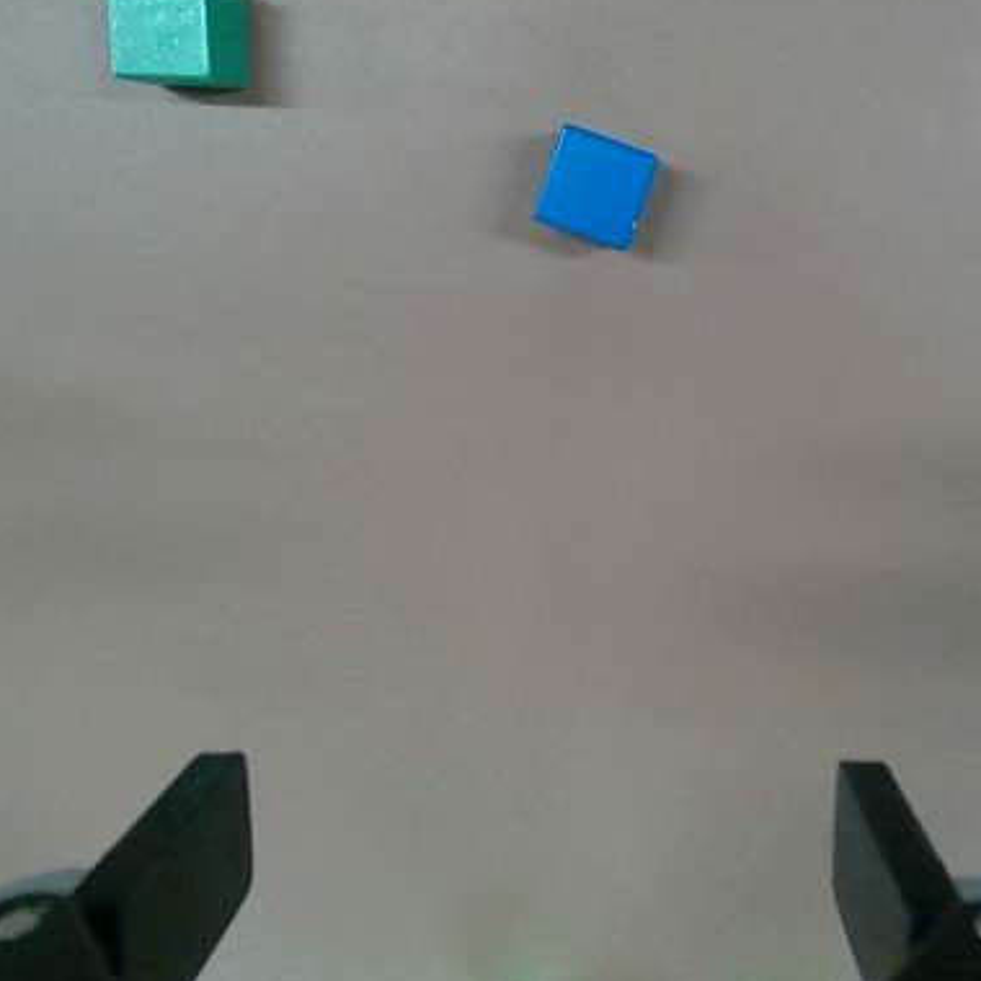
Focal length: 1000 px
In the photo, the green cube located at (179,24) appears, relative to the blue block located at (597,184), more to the left.
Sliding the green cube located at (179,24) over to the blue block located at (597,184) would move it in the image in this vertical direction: down.
